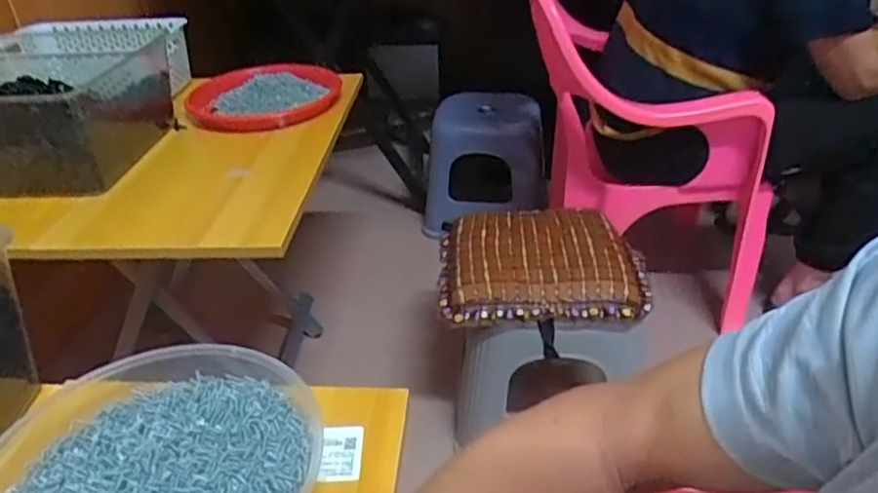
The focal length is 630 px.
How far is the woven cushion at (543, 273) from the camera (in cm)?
97.2
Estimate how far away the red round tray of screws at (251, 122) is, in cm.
105.2
